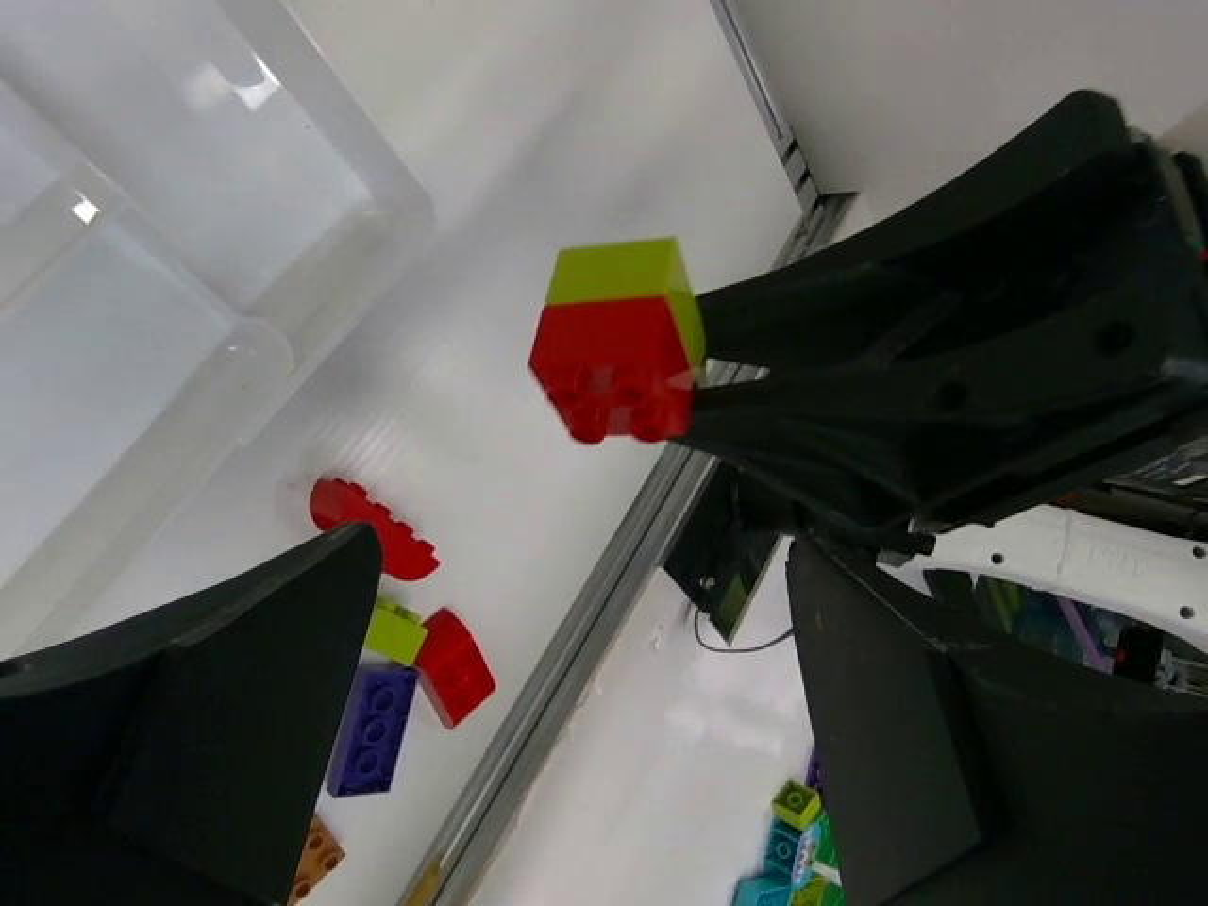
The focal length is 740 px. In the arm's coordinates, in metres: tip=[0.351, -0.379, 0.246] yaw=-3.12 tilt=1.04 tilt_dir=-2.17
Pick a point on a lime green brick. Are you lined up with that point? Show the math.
Lime green brick: pixel (644, 268)
Going straight down, the gripper lands at: (212, 457)
Error right in the image ≈ 0.037 m
Error up in the image ≈ 0.060 m
Image right, in the arm's axes = (cos(yaw), sin(yaw)) = (cos(-3.12), sin(-3.12)) = (-1.000, -0.022)
Image up, in the arm's axes = (-sin(yaw), cos(yaw)) = (0.022, -1.000)
Move = error right × image right + error up × image up = 0.037 × (-1.000, -0.022) + 0.060 × (0.022, -1.000) = (-0.036, -0.061) m
Goal = tip + move = (0.351, -0.379) + (-0.036, -0.061) = (0.315, -0.440) m
Distance to move = √((-0.036)² + (-0.061)²) = 0.071 m
Lined up (within 0.02 m)? 0.071 ≥ 0.02, so no
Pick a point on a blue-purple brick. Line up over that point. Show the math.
Blue-purple brick: pixel (384, 689)
Going straight down, the gripper lands at: (212, 457)
Error right in the image ≈ 0.073 m
Error up in the image ≈ -0.122 m
Image right, in the arm's axes = (cos(yaw), sin(yaw)) = (cos(-3.12), sin(-3.12)) = (-1.000, -0.022)
Image up, in the arm's axes = (-sin(yaw), cos(yaw)) = (0.022, -1.000)
Move = error right × image right + error up × image up = 0.073 × (-1.000, -0.022) + (-0.122) × (0.022, -1.000) = (-0.076, 0.120) m
Goal = tip + move = (0.351, -0.379) + (-0.076, 0.120) = (0.275, -0.259) m
Distance to move = √((-0.076)² + 0.120²) = 0.142 m
Already lined up (within 0.02 m)? 0.142 ≥ 0.02, so no
